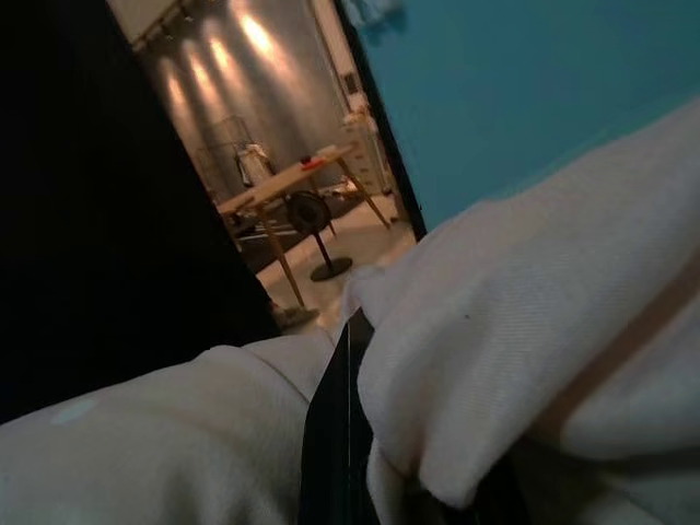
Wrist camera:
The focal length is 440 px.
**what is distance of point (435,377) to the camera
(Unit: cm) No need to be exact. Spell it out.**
Six centimetres

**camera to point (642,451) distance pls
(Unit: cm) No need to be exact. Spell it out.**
Six centimetres

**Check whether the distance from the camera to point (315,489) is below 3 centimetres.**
No

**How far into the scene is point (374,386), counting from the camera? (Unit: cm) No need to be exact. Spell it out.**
Six centimetres

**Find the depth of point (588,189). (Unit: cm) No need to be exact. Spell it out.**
Six centimetres

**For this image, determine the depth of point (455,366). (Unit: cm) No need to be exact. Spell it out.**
Six centimetres

